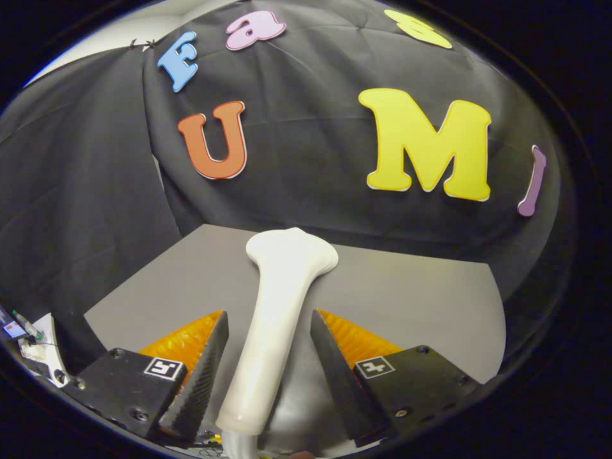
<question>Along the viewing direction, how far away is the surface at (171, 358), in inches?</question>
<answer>2.5</answer>
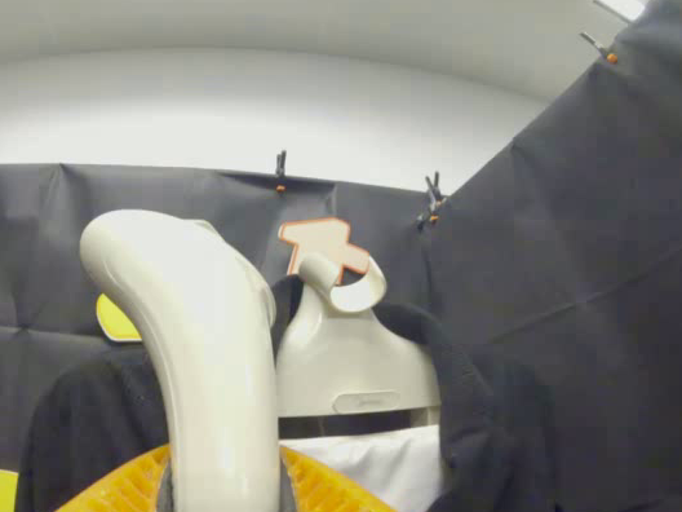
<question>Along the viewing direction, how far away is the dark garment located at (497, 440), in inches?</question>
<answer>9.5</answer>
